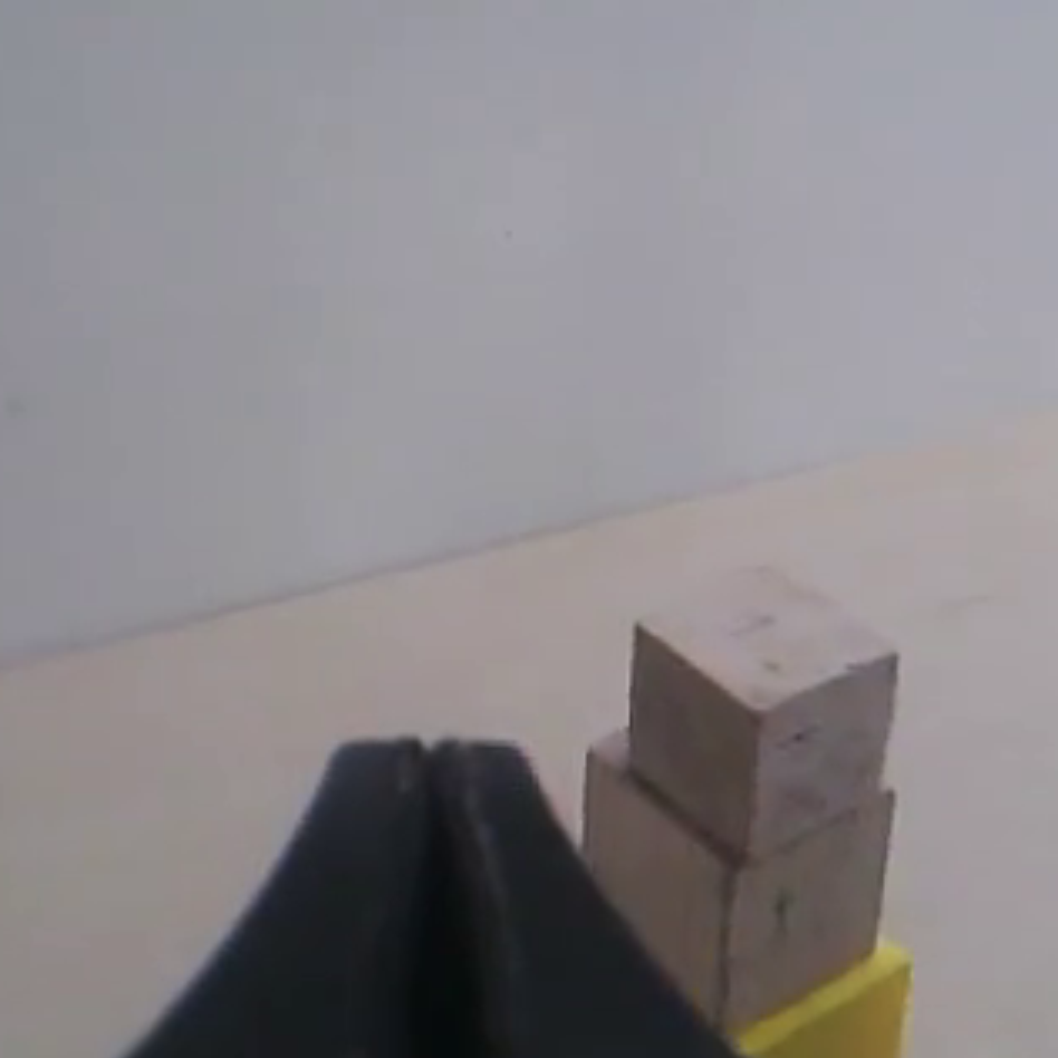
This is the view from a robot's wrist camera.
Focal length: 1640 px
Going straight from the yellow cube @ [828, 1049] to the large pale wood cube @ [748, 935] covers 5.3 centimeters.
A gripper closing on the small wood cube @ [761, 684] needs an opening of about 5.5 centimeters.
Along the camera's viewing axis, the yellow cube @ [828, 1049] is 37.9 centimeters out.
